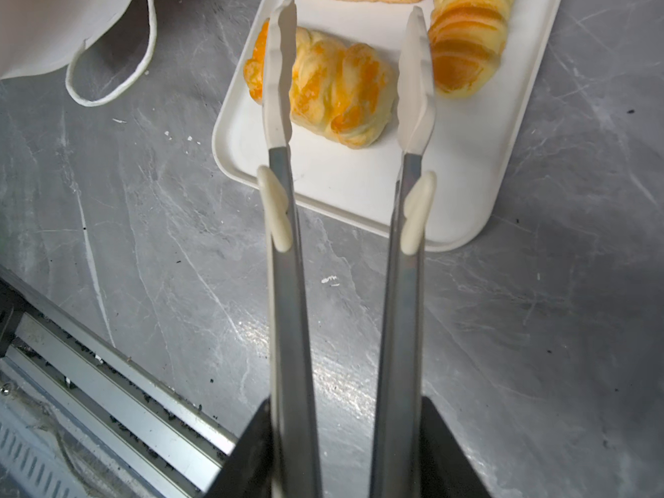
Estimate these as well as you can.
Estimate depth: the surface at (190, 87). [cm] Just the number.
30.6
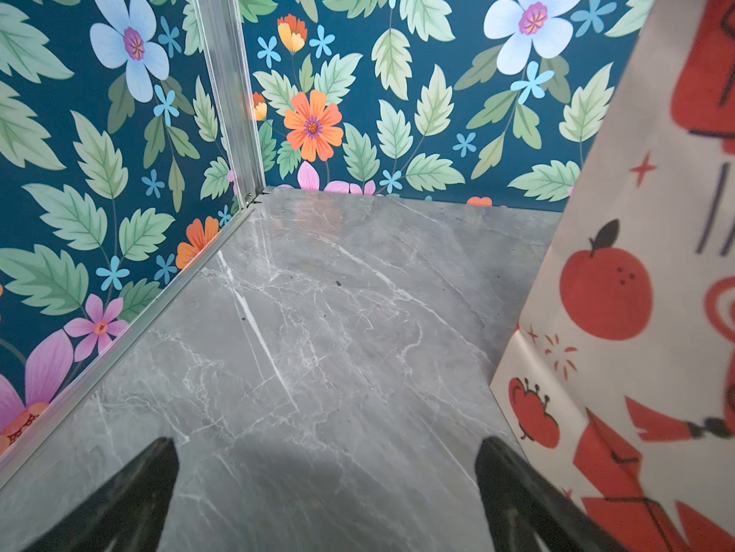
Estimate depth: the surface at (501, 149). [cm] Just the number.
41.5
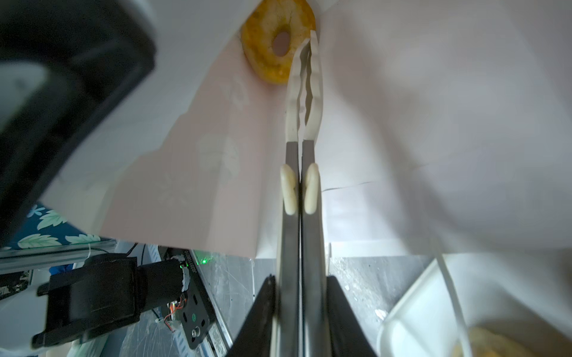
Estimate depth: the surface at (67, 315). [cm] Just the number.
22.1
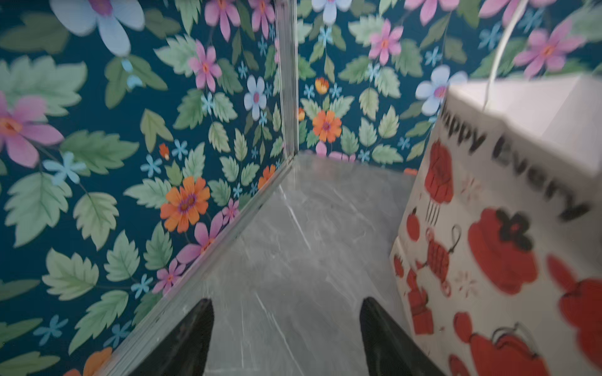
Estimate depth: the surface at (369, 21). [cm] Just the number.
43.7
